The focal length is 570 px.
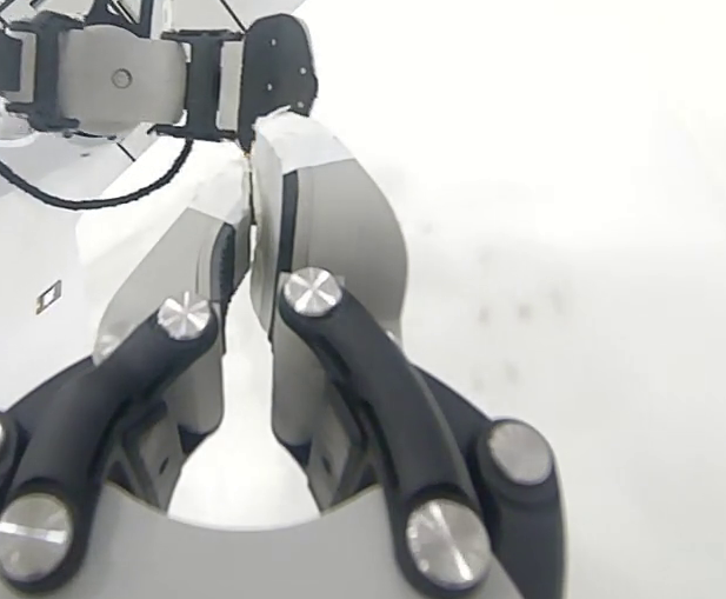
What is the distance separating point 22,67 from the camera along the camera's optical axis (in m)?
0.20

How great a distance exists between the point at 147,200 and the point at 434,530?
52.7cm

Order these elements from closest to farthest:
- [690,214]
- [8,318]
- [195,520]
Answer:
[690,214], [195,520], [8,318]

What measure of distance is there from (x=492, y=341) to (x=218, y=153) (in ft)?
1.10

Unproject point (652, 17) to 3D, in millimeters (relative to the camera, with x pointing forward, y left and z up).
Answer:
(331, -168, 160)

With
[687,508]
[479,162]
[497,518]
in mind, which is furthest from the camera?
[479,162]

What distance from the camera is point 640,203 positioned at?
27.5 centimetres

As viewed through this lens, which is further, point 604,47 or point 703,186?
point 604,47

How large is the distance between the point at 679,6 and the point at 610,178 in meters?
0.13

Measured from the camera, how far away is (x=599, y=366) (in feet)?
0.81

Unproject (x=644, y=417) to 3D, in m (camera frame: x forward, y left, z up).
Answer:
(0.231, -0.095, -0.038)

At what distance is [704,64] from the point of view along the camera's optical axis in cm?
29.7

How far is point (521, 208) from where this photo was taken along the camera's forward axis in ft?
1.00

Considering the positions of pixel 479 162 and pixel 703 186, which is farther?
pixel 479 162

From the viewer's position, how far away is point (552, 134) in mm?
322

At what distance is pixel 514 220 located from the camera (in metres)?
0.30

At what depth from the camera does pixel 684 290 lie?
0.810 ft

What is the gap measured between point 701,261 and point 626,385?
0.06m

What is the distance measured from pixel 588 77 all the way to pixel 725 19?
68 mm

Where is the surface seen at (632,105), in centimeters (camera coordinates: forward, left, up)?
(30.6, -13.8, 9.9)

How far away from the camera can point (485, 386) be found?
0.26m

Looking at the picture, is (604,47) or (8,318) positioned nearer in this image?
(604,47)

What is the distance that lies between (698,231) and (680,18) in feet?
0.48
